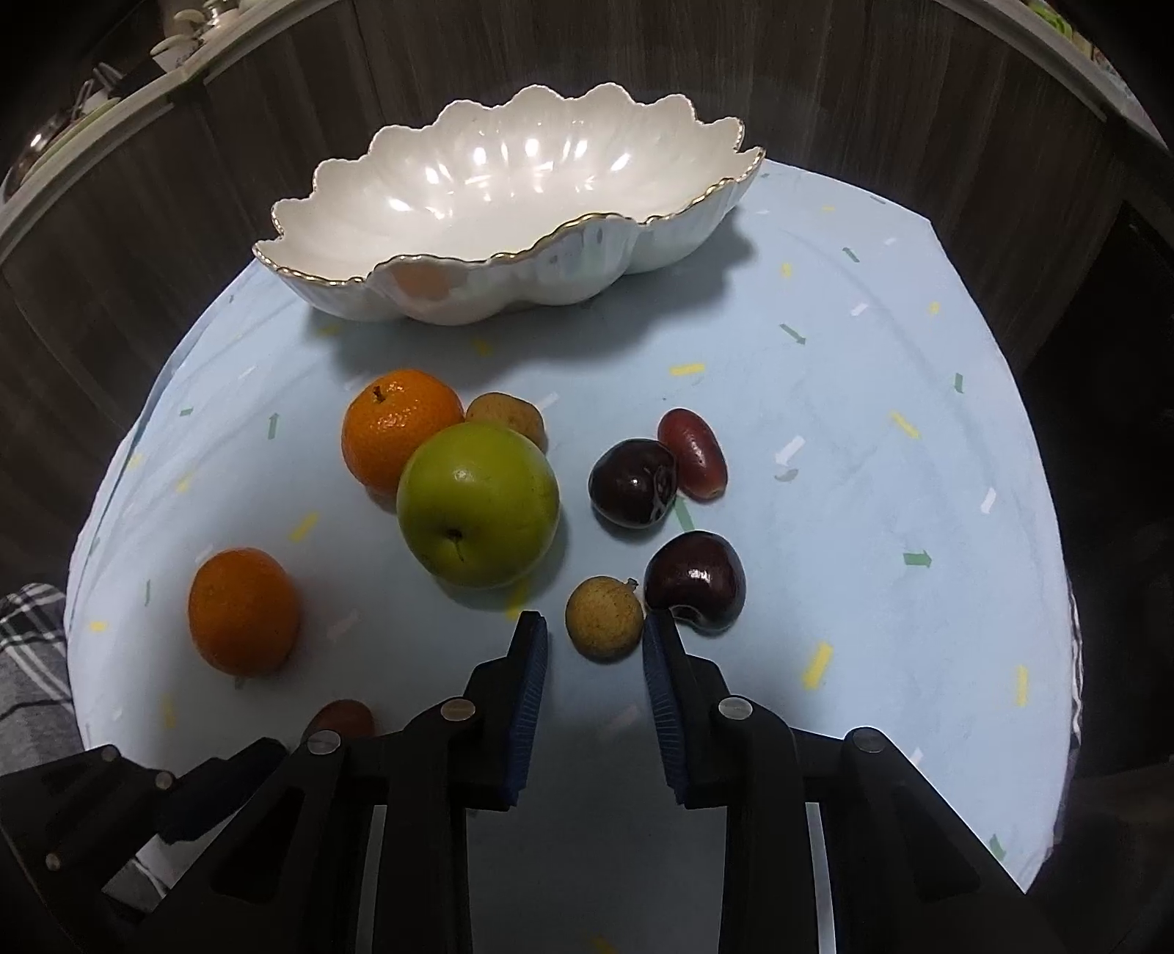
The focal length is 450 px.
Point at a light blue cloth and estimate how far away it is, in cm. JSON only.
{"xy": [915, 455], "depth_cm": 15.0}
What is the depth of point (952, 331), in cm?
18.2
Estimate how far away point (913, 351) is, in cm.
17.7
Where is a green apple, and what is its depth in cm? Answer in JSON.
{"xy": [478, 492], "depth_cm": 11.1}
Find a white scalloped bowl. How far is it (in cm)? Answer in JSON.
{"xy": [532, 200], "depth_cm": 25.7}
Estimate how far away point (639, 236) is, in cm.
14.5
